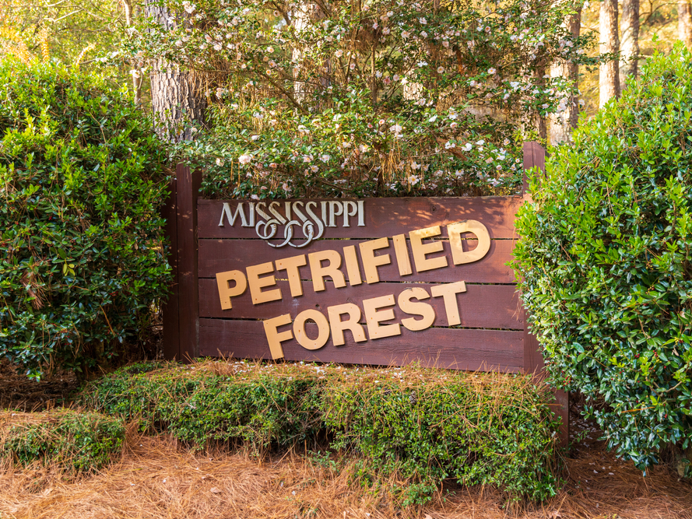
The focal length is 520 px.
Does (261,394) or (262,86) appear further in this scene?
(262,86)

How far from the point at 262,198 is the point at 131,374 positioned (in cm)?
149

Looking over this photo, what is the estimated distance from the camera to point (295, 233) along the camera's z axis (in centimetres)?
355

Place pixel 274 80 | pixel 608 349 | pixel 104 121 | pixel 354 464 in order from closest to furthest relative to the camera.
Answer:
1. pixel 608 349
2. pixel 354 464
3. pixel 104 121
4. pixel 274 80

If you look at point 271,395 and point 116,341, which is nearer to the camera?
point 271,395

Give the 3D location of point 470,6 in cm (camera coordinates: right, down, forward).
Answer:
(100, -203, 411)

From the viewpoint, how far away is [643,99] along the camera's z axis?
241 centimetres

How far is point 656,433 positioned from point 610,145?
4.25ft

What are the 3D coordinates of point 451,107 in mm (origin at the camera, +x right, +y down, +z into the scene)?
(701, -1011, 3419)

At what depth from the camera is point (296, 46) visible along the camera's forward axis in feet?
12.8

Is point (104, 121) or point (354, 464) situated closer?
point (354, 464)

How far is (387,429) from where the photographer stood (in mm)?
2764

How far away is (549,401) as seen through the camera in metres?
2.84

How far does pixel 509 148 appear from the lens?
12.9 feet

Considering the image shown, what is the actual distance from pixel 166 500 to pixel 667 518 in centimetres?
251

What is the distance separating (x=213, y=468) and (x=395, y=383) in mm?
1167

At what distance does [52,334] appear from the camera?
317 centimetres

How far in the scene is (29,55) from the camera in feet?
25.2

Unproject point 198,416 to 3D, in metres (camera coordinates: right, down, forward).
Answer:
(-0.89, 0.96, 3.16)

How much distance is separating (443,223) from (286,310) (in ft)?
4.01

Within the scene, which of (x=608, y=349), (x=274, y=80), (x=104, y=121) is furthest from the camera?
(x=274, y=80)

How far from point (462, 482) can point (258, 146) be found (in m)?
2.33

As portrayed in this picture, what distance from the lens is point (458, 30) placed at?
3.76 m
